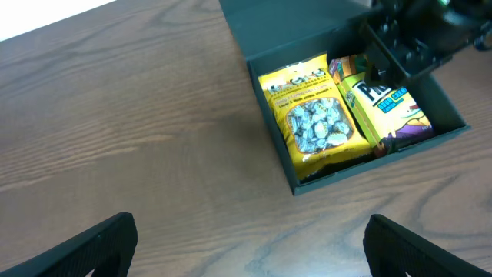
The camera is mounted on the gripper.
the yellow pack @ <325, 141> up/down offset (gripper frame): 3.1 inches down
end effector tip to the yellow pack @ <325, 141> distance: 10.3 inches
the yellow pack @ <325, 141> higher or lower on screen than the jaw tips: higher
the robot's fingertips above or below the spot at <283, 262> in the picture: above
